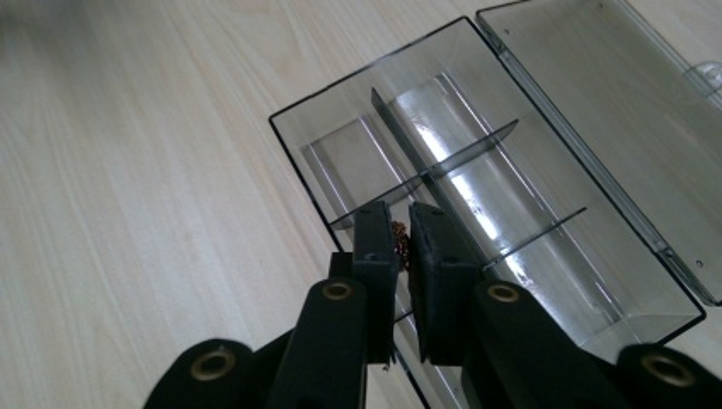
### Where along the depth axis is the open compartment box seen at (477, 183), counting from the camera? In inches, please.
8.8 in

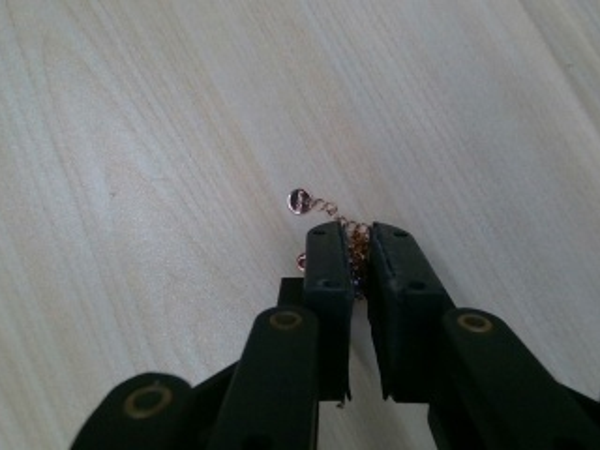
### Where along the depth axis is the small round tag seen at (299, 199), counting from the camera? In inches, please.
4.6 in

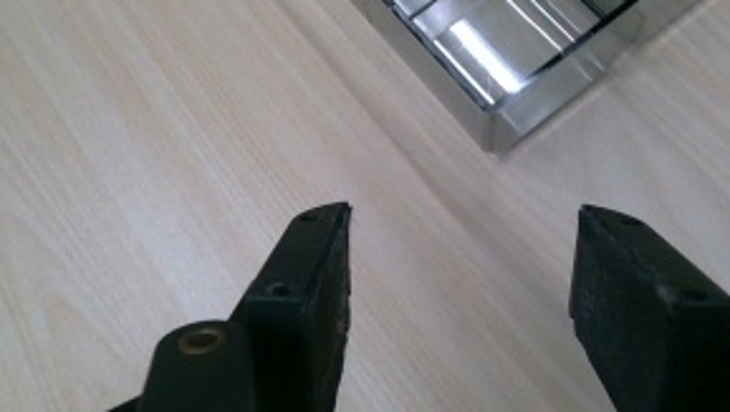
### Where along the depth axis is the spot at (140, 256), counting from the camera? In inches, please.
7.8 in

